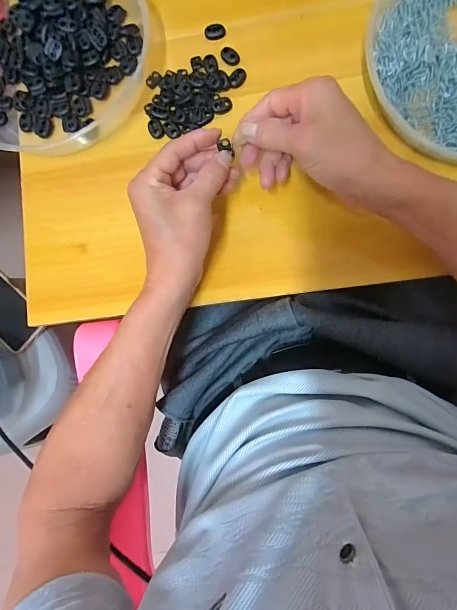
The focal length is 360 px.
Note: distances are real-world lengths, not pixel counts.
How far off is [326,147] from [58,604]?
0.359 m

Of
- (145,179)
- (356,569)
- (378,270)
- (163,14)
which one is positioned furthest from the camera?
(163,14)

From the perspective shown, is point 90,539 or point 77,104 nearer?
point 90,539

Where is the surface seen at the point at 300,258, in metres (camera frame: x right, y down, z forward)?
(0.073, -0.047, 0.360)

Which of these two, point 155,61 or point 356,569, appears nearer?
point 356,569

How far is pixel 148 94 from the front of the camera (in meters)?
0.387

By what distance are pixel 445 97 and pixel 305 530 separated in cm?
39.7

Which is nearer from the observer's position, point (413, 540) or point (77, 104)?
point (413, 540)

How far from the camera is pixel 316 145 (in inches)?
10.66

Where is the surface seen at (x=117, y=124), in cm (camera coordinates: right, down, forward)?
(-12.1, -19.6, 38.7)

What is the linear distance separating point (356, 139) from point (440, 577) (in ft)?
0.892

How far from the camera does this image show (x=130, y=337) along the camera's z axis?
301 mm

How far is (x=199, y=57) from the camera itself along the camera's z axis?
0.385 m

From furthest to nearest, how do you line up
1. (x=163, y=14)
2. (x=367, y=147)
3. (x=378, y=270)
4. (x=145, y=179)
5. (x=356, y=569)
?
(x=163, y=14) → (x=378, y=270) → (x=145, y=179) → (x=367, y=147) → (x=356, y=569)

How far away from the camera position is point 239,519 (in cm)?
24.5

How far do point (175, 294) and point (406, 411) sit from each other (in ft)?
0.704

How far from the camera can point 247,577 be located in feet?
0.658

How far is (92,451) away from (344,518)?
202 millimetres

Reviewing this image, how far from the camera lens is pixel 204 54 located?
1.263 feet

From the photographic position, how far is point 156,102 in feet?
1.253

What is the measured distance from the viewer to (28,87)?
1.281ft

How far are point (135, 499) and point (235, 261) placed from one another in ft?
0.871

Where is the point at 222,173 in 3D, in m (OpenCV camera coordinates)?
(-0.005, -0.115, 0.311)
